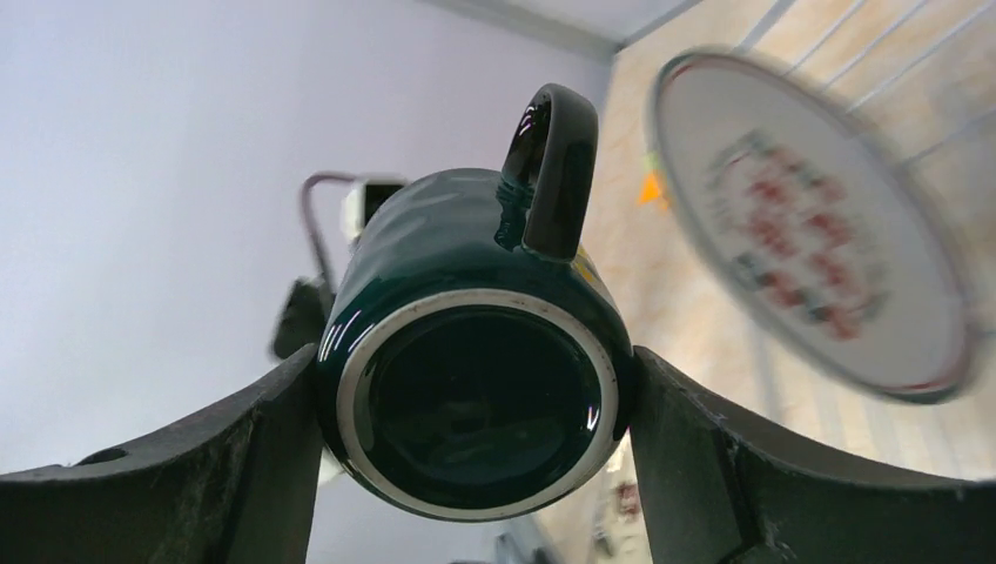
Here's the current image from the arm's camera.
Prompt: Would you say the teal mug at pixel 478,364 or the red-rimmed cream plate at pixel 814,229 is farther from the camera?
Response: the red-rimmed cream plate

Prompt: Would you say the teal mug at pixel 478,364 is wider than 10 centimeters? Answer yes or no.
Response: no

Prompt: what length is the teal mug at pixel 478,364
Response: 0.101 meters

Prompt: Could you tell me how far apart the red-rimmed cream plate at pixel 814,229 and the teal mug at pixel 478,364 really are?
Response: 0.205 meters

